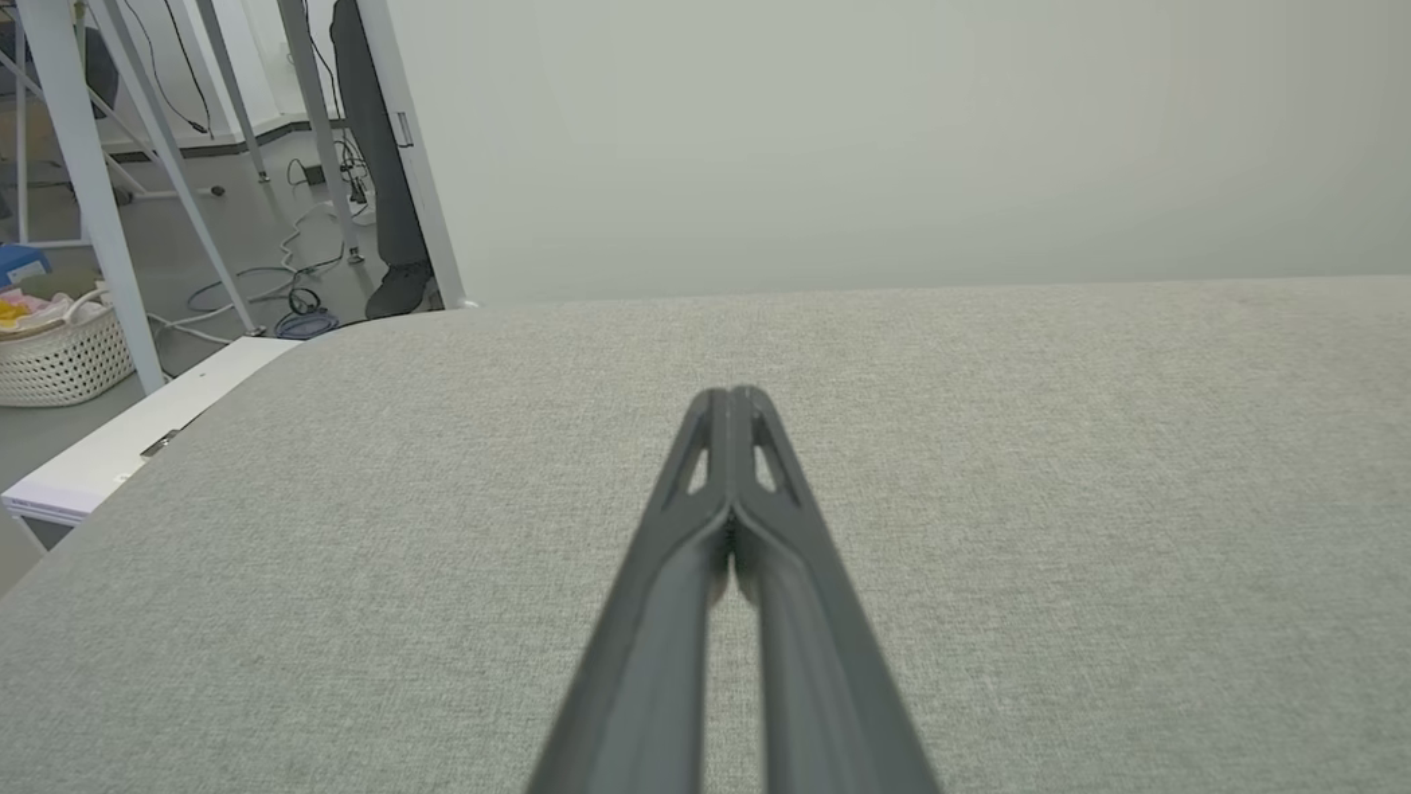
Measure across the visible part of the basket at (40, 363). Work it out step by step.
Real size ≈ 14.3 cm
Endpoints: (27, 331), (59, 407)
Size in the image = √((59 - 27)² + (407 - 331)²) = 82 px
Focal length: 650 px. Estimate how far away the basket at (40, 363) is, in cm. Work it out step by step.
Distance from the camera = focal length · real size / size in the image = 650 · 14.3 / 82 = 113.4 cm
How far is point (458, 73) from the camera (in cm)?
64.0
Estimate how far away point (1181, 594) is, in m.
0.23
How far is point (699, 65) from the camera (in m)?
0.62
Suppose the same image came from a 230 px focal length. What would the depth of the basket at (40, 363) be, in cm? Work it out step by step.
Distance from the camera = focal length · real size / size in the image = 230 · 14.3 / 82 = 40.1 cm
